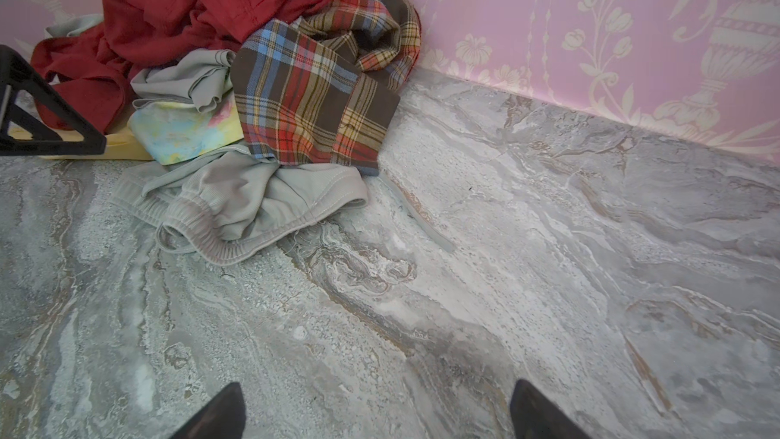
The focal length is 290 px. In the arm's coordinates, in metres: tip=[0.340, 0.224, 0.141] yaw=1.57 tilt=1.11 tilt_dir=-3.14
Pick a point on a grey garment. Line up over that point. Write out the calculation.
Grey garment: at (227, 203)
Spot straight below the gripper: (373, 432)
Gap right in the image: about -0.127 m
Gap up in the image: about 0.157 m
Image right, in the arm's axes = (cos(yaw), sin(yaw)) = (cos(1.57), sin(1.57)) = (0.001, 1.000)
Image up, in the arm's axes = (-sin(yaw), cos(yaw)) = (-1.000, 0.001)
Move = gap right * image right + gap up * image up = -0.127 * (0.001, 1.000) + 0.157 * (-1.000, 0.001) = (-0.157, -0.127) m
Target = tip + move = (0.340, 0.224) + (-0.157, -0.127) = (0.183, 0.097) m
Distance to move = sqrt((-0.157)^2 + (-0.127)^2) = 0.202 m
Lined up already (within 0.02 m)? 0.202 >= 0.02, so no
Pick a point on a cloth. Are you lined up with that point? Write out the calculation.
Cloth: at (178, 133)
Spot straight below the gripper: (373, 432)
Gap right in the image: about -0.210 m
Gap up in the image: about 0.256 m
Image right, in the arm's axes = (cos(yaw), sin(yaw)) = (cos(1.57), sin(1.57)) = (0.001, 1.000)
Image up, in the arm's axes = (-sin(yaw), cos(yaw)) = (-1.000, 0.001)
Move = gap right * image right + gap up * image up = -0.210 * (0.001, 1.000) + 0.256 * (-1.000, 0.001) = (-0.256, -0.210) m
Target = tip + move = (0.340, 0.224) + (-0.256, -0.210) = (0.084, 0.014) m
Distance to move = sqrt((-0.256)^2 + (-0.210)^2) = 0.331 m
Lined up (within 0.02 m)? 0.331 >= 0.02, so no
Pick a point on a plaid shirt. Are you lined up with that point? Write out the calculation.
Plaid shirt: at (319, 71)
Spot straight below the gripper: (373, 432)
Gap right in the image: about -0.051 m
Gap up in the image: about 0.277 m
Image right, in the arm's axes = (cos(yaw), sin(yaw)) = (cos(1.57), sin(1.57)) = (0.001, 1.000)
Image up, in the arm's axes = (-sin(yaw), cos(yaw)) = (-1.000, 0.001)
Move = gap right * image right + gap up * image up = -0.051 * (0.001, 1.000) + 0.277 * (-1.000, 0.001) = (-0.277, -0.051) m
Target = tip + move = (0.340, 0.224) + (-0.277, -0.051) = (0.063, 0.173) m
Distance to move = sqrt((-0.277)^2 + (-0.051)^2) = 0.282 m
Lined up (within 0.02 m)? 0.282 >= 0.02, so no
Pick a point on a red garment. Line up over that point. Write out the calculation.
Red garment: at (167, 17)
Spot straight below the gripper: (373, 432)
Gap right in the image: about -0.227 m
Gap up in the image: about 0.357 m
Image right, in the arm's axes = (cos(yaw), sin(yaw)) = (cos(1.57), sin(1.57)) = (0.001, 1.000)
Image up, in the arm's axes = (-sin(yaw), cos(yaw)) = (-1.000, 0.001)
Move = gap right * image right + gap up * image up = -0.227 * (0.001, 1.000) + 0.357 * (-1.000, 0.001) = (-0.357, -0.227) m
Target = tip + move = (0.340, 0.224) + (-0.357, -0.227) = (-0.017, -0.003) m
Distance to move = sqrt((-0.357)^2 + (-0.227)^2) = 0.423 m
Lined up already (within 0.02 m)? 0.423 >= 0.02, so no
